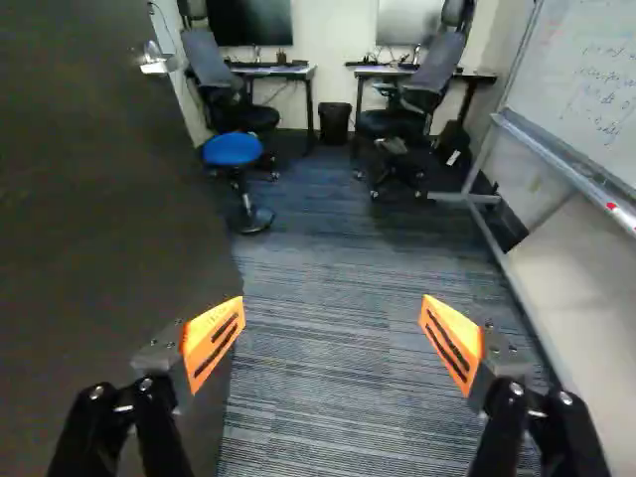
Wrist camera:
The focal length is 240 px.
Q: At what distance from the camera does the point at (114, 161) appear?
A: about 43.0 cm
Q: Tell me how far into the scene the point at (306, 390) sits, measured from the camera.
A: about 94.0 cm
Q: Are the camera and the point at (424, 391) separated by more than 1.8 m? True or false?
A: false
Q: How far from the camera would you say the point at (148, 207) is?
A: about 52.6 cm
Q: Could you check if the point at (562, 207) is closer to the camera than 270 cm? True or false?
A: true
